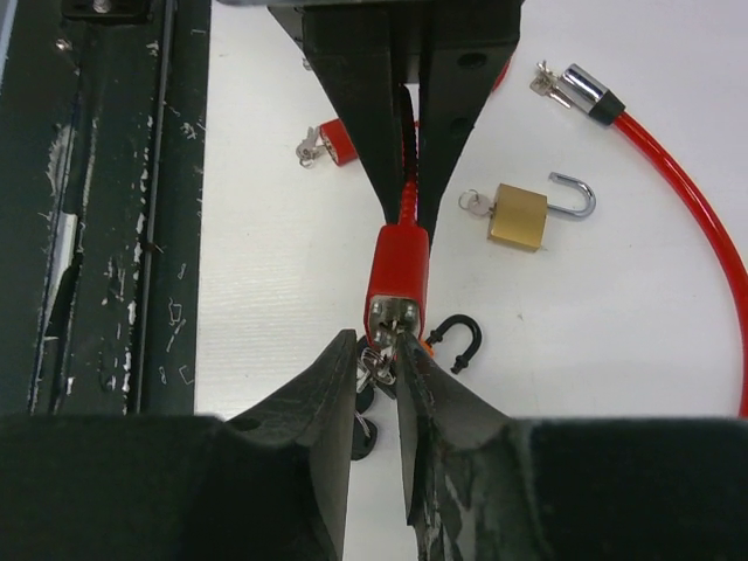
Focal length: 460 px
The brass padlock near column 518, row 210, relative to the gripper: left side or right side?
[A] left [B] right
B
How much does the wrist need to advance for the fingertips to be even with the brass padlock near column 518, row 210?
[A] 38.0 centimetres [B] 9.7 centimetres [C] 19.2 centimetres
C
